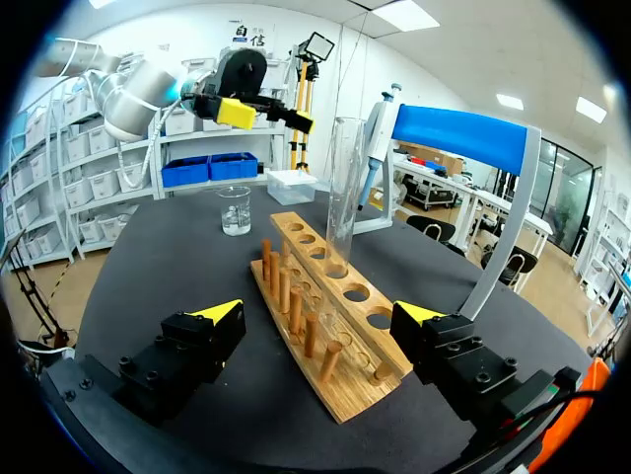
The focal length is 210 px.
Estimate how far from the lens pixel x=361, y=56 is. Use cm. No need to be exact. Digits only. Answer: 212
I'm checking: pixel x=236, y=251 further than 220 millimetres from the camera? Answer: Yes.
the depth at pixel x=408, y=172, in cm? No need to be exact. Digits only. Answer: 182
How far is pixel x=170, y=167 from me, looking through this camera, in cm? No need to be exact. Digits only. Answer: 149
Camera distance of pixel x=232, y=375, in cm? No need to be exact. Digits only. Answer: 15
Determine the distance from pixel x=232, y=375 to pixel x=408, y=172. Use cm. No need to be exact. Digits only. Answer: 204
